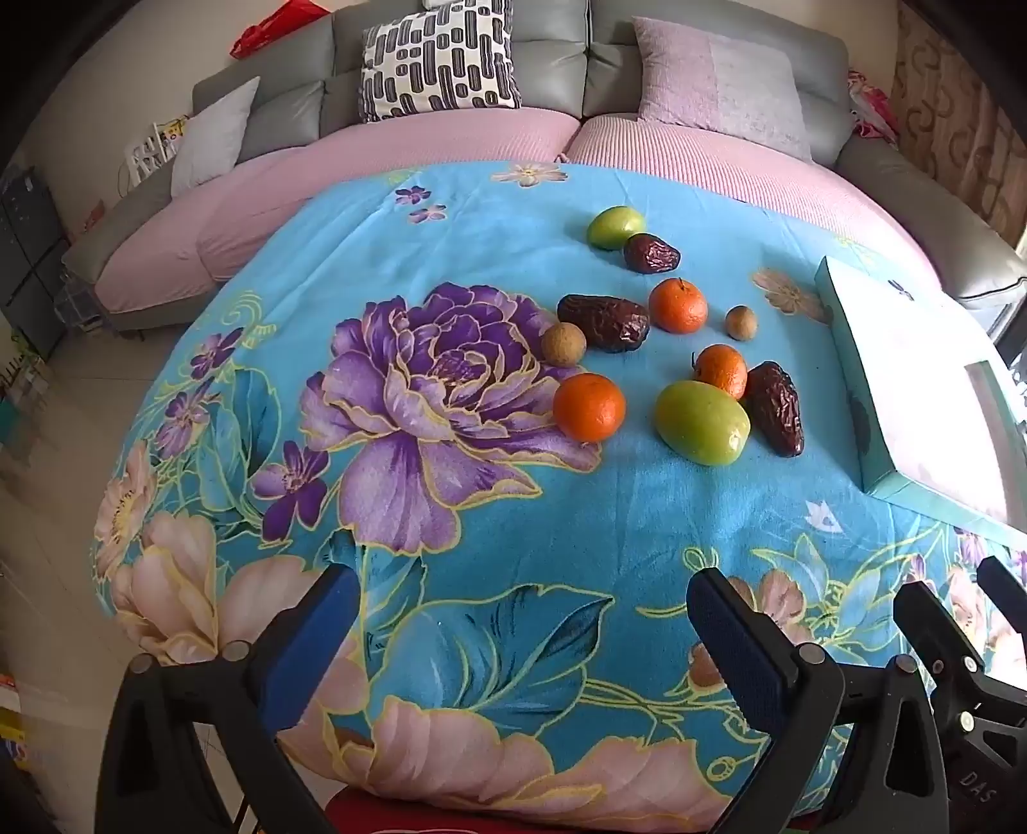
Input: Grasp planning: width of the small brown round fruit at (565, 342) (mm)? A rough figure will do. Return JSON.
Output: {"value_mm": 25}
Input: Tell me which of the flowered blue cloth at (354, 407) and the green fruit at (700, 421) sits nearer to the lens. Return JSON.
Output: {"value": "green fruit"}
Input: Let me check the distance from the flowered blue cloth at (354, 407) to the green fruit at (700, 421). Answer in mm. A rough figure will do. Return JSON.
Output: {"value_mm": 185}
